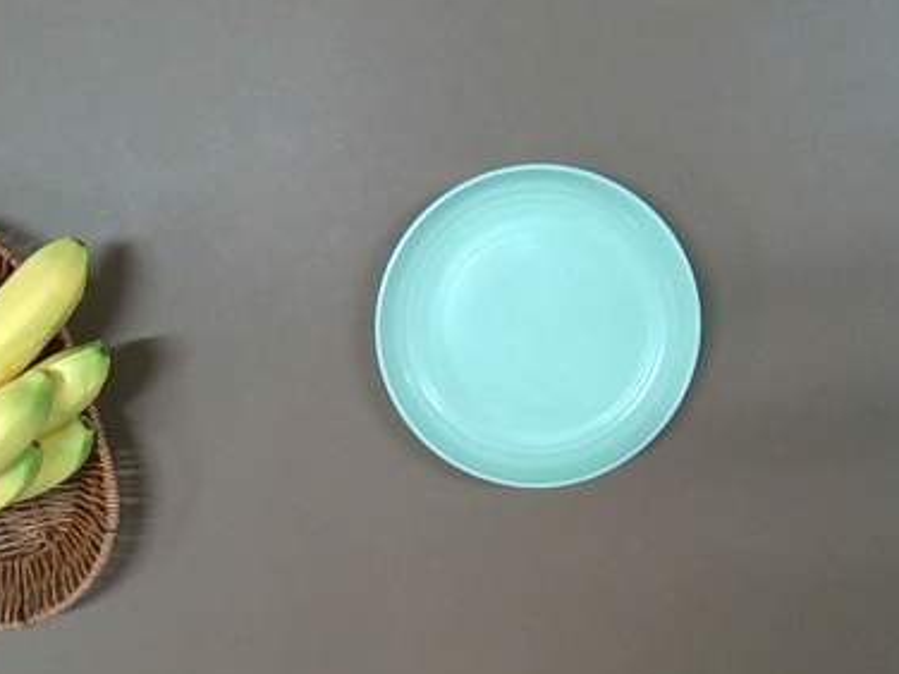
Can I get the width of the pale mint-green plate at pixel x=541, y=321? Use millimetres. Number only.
199

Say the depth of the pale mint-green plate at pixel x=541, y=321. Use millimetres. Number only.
589

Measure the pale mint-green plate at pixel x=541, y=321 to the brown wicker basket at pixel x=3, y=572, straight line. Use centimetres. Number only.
40.7

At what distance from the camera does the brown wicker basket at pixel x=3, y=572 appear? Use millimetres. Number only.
638

